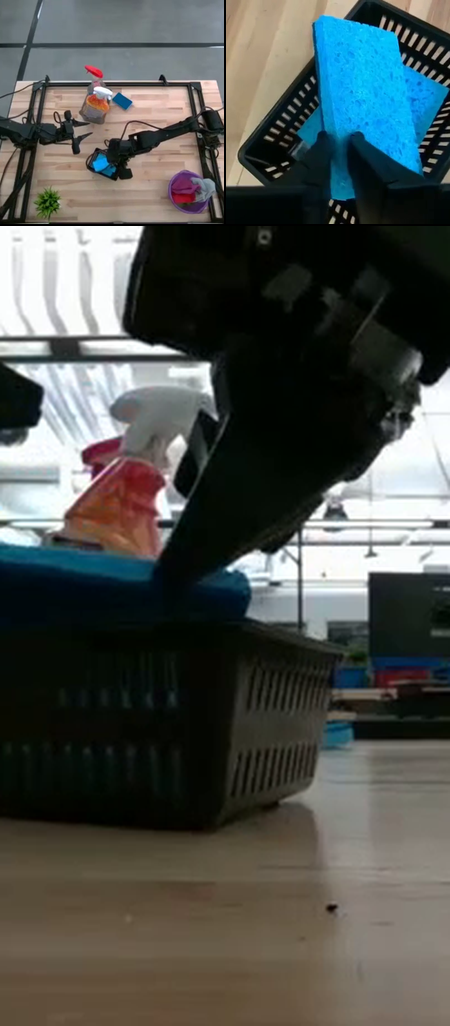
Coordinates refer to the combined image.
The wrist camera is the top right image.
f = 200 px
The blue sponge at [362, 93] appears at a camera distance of 4.6 inches.
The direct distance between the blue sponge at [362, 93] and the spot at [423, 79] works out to 2.7 inches.
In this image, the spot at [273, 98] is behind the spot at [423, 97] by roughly 1.6 inches.
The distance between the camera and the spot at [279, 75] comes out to 8.0 inches.
